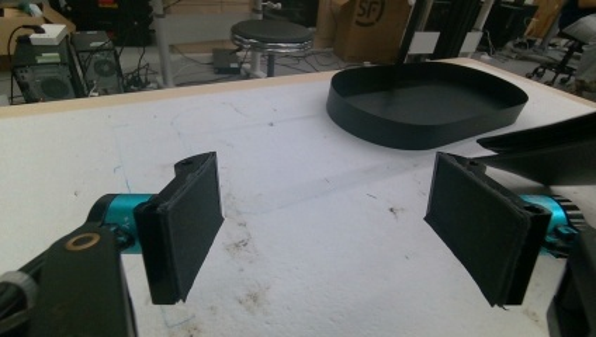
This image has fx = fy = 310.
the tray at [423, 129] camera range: 30.3 cm
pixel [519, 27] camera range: 327.6 cm
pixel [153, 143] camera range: 27.9 cm
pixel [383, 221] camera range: 23.0 cm
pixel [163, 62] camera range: 171.0 cm
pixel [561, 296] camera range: 6.7 cm
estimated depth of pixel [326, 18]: 277.8 cm
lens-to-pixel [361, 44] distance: 267.8 cm
